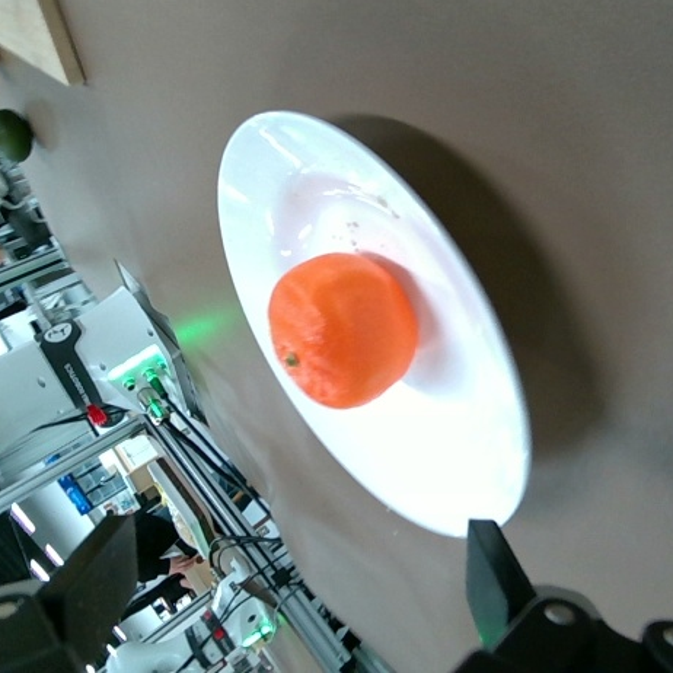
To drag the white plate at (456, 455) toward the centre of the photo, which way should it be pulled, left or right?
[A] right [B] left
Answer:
B
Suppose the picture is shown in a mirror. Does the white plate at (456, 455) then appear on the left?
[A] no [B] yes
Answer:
B
